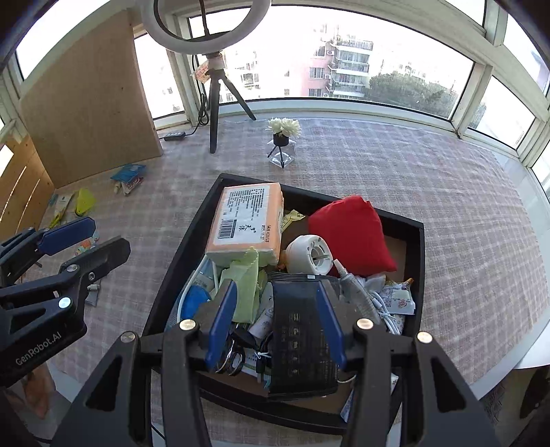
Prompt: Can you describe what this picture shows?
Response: A robot gripper with black and blue parts reaches over a black bin full of assorted items on a table beside large windows.

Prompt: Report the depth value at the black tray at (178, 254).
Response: From the viewpoint of this photo, the black tray at (178, 254) is 11.1 inches away.

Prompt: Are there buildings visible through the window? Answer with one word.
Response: Yes

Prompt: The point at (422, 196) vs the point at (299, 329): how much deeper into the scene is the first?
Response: Relative to the camera, the point at (422, 196) is deeper than the point at (299, 329) by 6.9 inches.

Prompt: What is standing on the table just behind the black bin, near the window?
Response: It is a small vase holding a white flower.

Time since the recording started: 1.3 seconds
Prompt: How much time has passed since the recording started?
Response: 1.3 seconds

